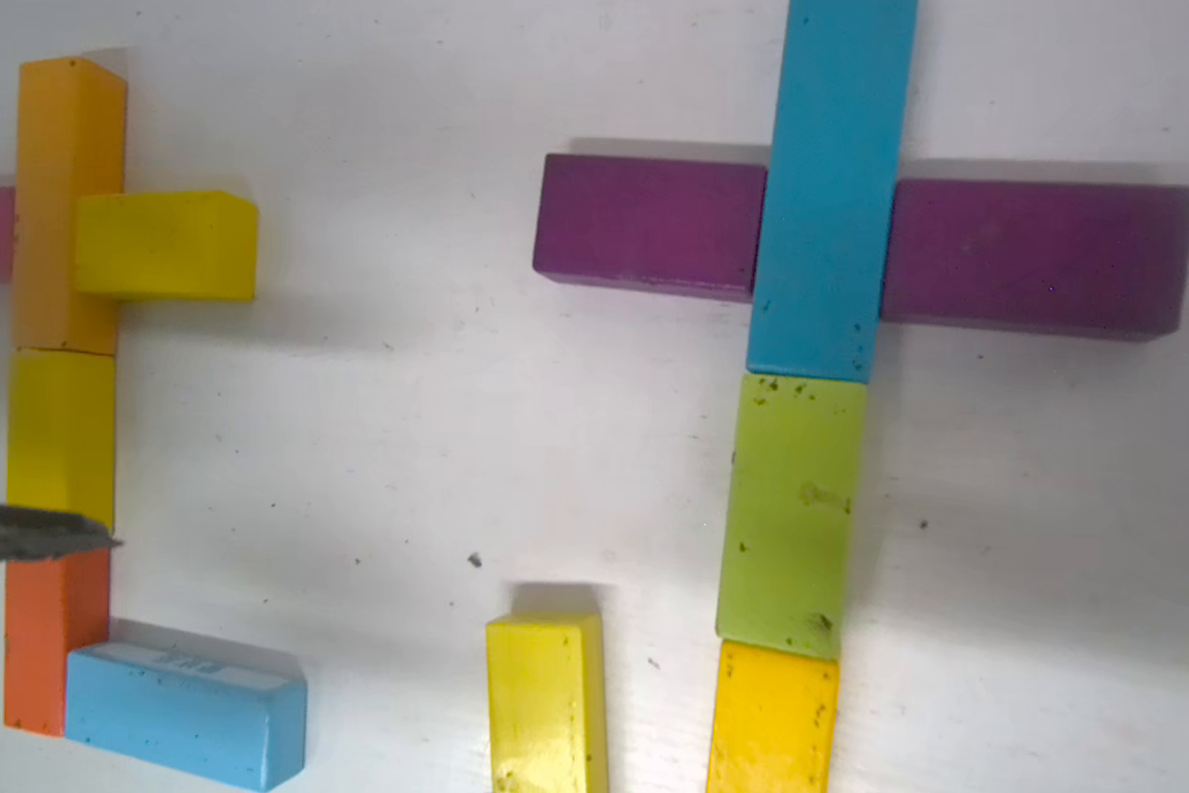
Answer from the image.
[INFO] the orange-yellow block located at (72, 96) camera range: 213 mm
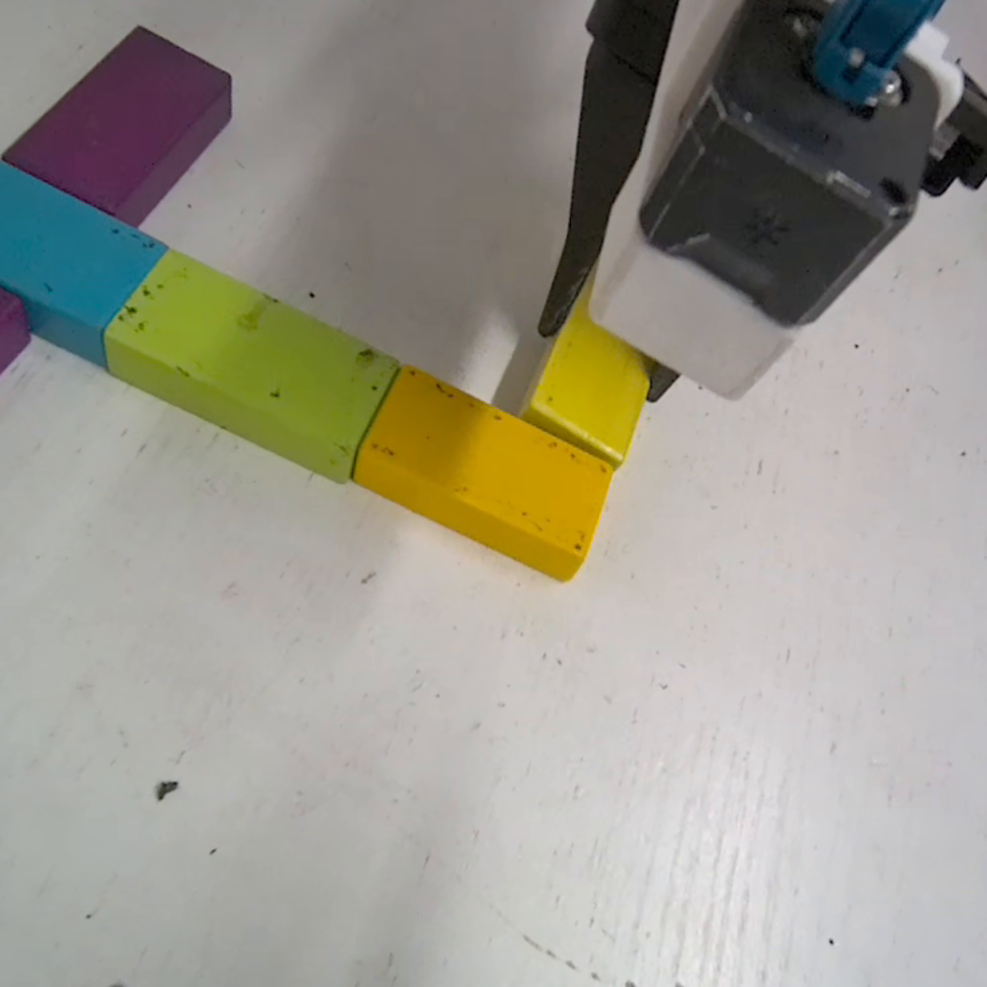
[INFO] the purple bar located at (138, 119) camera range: 234 mm
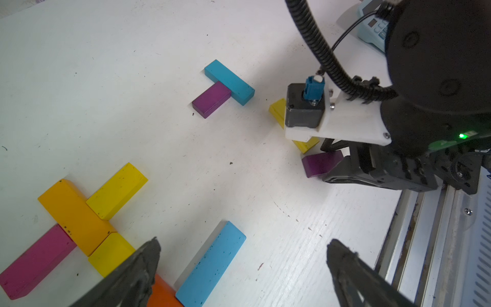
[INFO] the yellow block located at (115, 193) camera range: 205 mm
